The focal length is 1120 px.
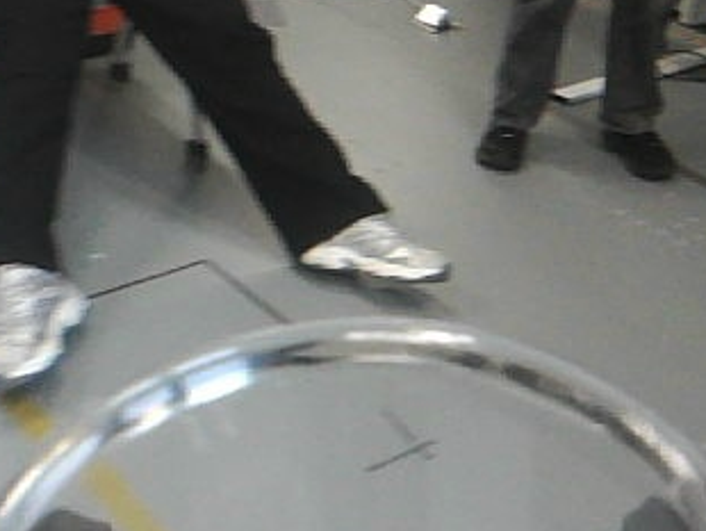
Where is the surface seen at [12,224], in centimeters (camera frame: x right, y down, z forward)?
(-55.1, -6.6, 183.9)

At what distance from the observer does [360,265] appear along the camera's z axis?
2013 mm

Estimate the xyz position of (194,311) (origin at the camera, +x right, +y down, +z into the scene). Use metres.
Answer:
(-0.278, 0.080, 1.979)

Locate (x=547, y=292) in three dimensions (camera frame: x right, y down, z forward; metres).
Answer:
(0.363, 0.051, 2.097)

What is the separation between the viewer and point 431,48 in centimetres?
324.6

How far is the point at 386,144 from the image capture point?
264.9 centimetres

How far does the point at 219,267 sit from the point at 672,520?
202.4cm

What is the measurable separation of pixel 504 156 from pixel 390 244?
646 millimetres

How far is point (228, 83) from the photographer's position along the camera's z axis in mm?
2099

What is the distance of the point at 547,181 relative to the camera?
2526mm

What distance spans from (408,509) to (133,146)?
8.213 feet

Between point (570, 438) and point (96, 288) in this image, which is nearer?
point (570, 438)

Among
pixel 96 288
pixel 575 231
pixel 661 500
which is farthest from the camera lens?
pixel 575 231

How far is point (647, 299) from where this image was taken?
210.0 cm

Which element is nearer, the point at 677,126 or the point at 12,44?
the point at 12,44

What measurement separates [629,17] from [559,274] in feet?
2.208

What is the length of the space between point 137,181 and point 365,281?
2.046 ft

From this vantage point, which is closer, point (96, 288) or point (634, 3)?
point (96, 288)

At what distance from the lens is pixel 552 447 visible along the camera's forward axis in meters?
0.120

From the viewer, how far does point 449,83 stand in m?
3.022

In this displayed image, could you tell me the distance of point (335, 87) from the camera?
2.946m

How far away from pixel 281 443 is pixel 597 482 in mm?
38

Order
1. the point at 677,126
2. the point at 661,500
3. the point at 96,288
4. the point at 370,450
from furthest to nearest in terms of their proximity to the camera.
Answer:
the point at 677,126 > the point at 96,288 > the point at 370,450 > the point at 661,500
